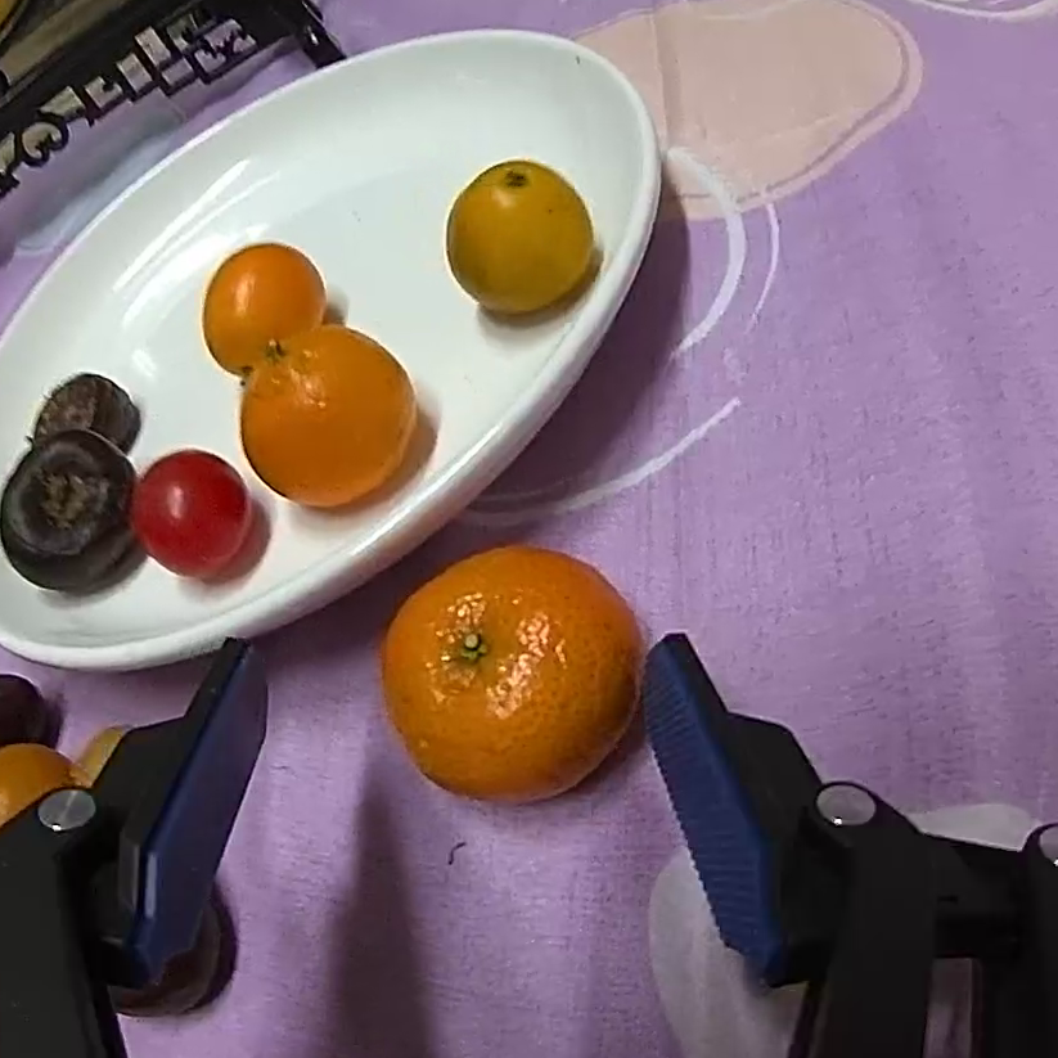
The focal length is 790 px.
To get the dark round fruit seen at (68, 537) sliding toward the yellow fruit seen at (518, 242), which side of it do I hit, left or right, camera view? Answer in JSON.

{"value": "left"}

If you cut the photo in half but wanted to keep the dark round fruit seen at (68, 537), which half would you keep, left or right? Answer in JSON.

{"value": "left"}

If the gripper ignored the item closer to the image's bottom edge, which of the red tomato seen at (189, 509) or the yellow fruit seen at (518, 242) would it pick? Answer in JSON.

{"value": "the yellow fruit"}

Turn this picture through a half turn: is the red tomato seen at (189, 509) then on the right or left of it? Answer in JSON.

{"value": "right"}

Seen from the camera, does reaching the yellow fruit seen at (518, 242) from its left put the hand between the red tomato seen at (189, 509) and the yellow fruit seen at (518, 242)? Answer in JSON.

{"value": "yes"}

